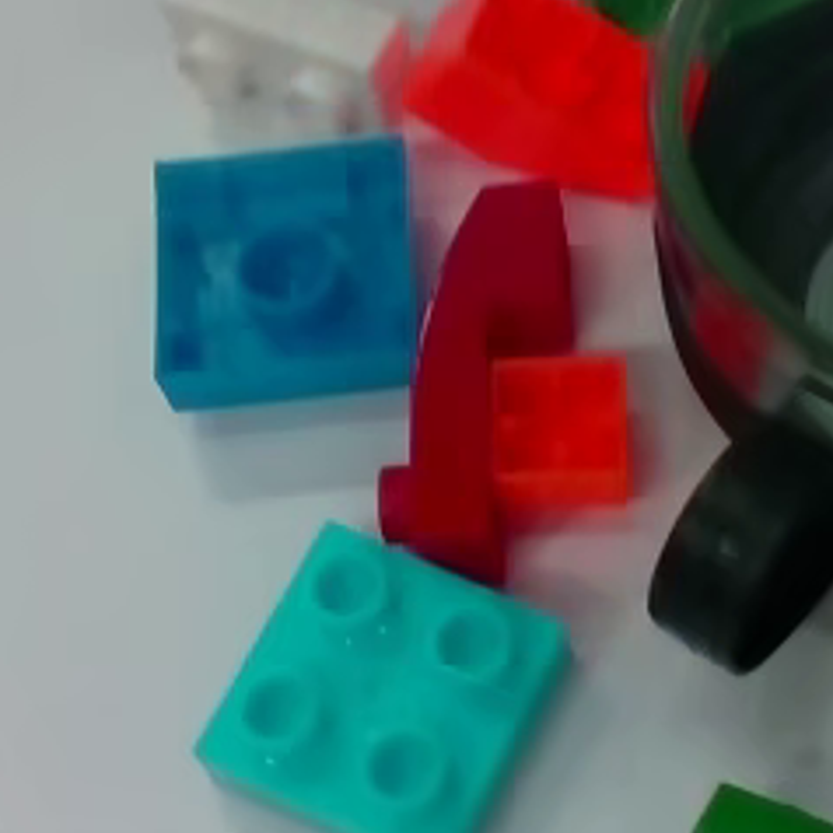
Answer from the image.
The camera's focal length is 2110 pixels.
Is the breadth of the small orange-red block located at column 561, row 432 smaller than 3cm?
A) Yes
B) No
A
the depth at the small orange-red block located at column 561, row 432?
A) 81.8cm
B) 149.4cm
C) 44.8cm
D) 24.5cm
D
